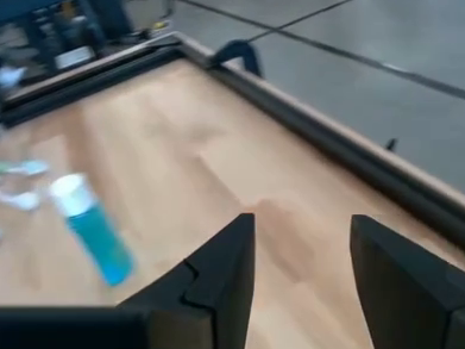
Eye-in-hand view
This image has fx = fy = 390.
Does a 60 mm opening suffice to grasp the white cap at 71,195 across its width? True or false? True.
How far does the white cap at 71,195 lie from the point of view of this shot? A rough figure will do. About 257 mm.
